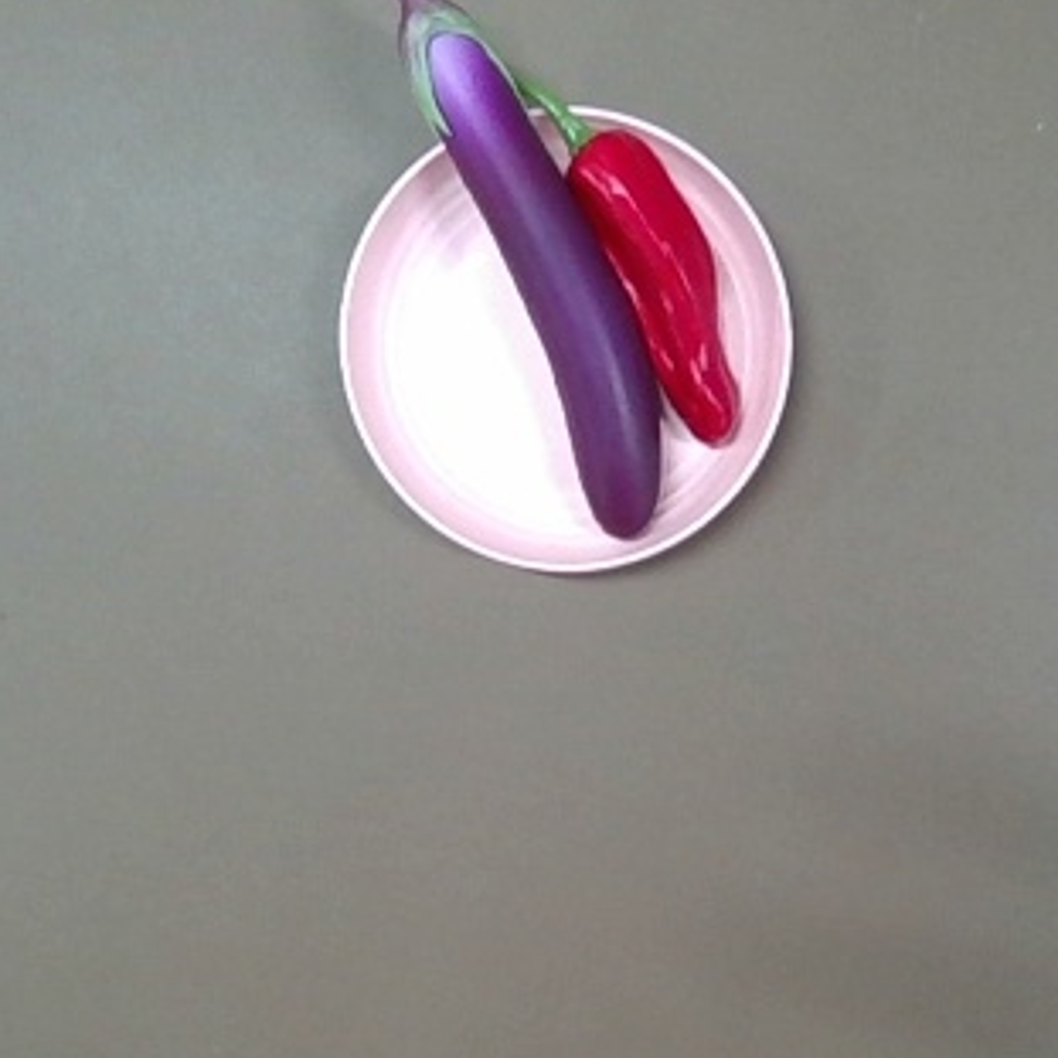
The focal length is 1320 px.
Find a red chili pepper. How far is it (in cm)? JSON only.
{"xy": [651, 233], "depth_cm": 55.1}
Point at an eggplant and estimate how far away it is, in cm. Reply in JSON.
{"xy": [566, 284], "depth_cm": 54.4}
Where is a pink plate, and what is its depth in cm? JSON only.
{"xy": [447, 369], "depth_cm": 59.7}
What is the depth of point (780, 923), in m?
0.647
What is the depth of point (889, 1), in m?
0.580
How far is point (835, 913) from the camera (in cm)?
64.7
